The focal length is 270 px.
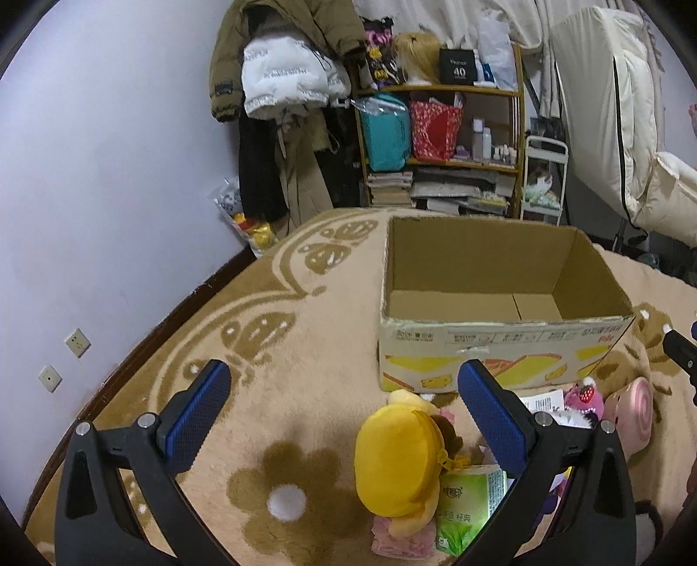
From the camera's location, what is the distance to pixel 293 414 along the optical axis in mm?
240

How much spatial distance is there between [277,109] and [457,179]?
79.9 cm

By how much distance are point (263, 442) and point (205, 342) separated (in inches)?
7.14

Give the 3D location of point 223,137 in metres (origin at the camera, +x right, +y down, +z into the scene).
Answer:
(-0.564, -0.686, 1.029)

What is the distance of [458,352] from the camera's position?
182mm

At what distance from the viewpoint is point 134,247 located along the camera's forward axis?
2.640 ft

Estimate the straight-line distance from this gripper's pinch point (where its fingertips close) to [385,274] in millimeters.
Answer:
97

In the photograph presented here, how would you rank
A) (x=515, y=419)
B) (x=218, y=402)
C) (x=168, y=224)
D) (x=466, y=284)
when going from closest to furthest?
(x=515, y=419) → (x=218, y=402) → (x=466, y=284) → (x=168, y=224)

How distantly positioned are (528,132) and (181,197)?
5.166ft

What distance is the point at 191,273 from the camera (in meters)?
1.080

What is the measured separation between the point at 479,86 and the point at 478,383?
1.114m

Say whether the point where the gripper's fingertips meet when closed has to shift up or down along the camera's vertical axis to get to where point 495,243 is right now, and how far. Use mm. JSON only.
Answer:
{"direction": "up", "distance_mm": 82}

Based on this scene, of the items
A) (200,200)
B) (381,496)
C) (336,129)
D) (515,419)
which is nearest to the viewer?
(515,419)

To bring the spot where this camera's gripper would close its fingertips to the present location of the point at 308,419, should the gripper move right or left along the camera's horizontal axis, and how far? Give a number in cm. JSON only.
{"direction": "left", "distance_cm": 3.5}

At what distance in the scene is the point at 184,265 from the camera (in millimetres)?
1035

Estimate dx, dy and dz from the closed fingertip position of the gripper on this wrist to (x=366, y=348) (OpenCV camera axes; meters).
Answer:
(0.024, 0.036, 0.163)

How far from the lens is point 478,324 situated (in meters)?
0.158

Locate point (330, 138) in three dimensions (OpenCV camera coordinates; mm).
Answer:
(-64, -670, 1105)

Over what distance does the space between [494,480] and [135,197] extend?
1.191m

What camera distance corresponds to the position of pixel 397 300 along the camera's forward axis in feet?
1.081

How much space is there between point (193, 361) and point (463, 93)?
119.4 cm

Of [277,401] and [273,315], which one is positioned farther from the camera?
[273,315]

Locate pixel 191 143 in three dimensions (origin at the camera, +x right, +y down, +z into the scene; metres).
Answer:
(-0.655, -0.606, 0.901)

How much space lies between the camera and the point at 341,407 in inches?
9.50

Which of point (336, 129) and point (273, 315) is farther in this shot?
point (336, 129)

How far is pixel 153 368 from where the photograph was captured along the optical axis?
0.996ft

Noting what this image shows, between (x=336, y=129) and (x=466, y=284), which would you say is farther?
(x=336, y=129)
